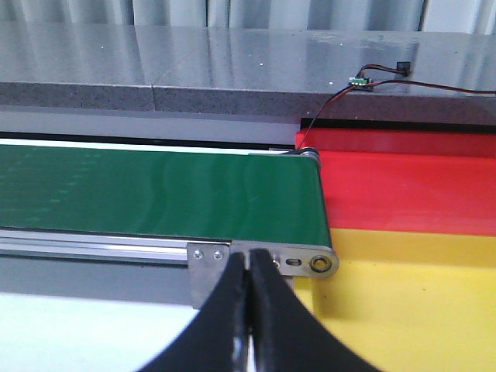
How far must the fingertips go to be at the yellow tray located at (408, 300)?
0.26m
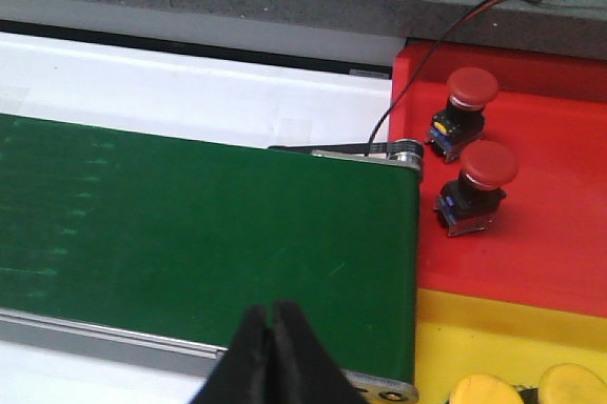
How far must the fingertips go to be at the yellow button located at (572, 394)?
0.23m
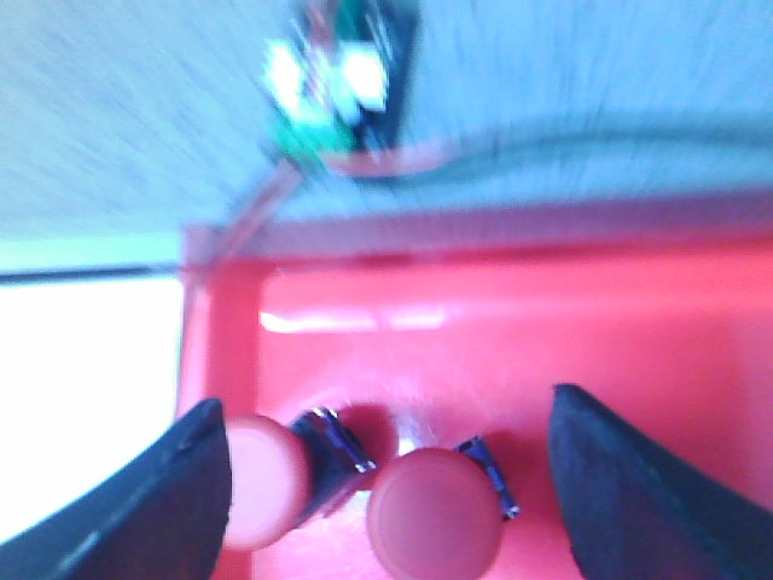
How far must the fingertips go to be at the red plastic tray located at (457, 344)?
0.13m
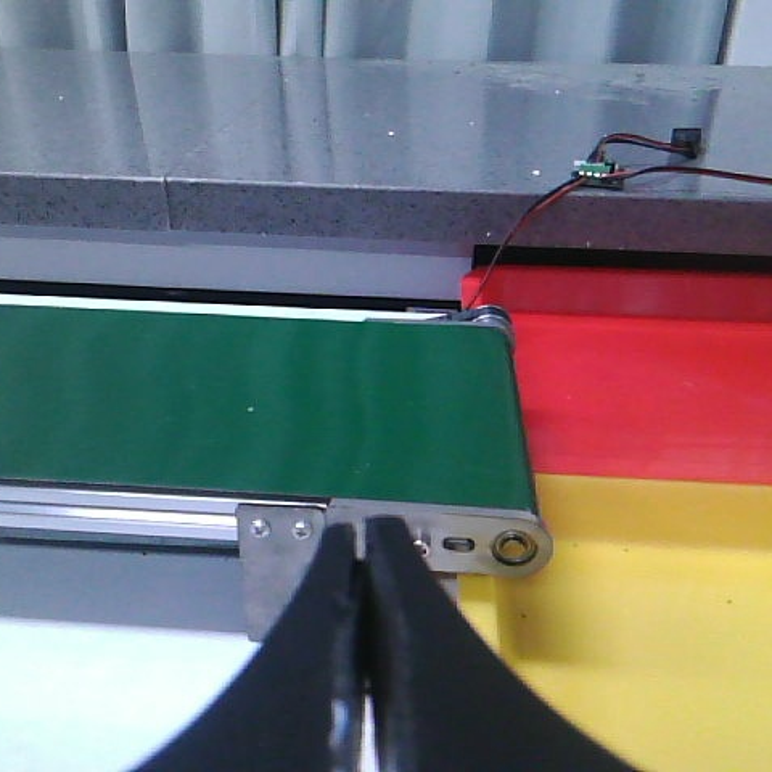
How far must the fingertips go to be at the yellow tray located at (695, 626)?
0.26m
